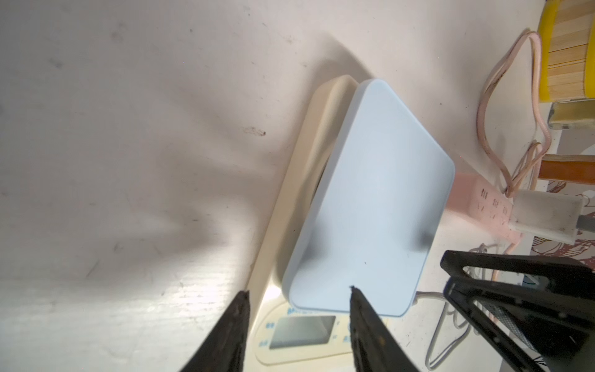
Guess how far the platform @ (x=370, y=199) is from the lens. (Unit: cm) 12.3 cm
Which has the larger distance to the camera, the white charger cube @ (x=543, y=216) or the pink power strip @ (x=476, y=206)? The white charger cube
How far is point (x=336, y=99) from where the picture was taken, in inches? 4.5 in
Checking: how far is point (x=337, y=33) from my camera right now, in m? 0.135 m
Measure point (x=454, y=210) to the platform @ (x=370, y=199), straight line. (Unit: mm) 172 mm
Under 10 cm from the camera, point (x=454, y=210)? No
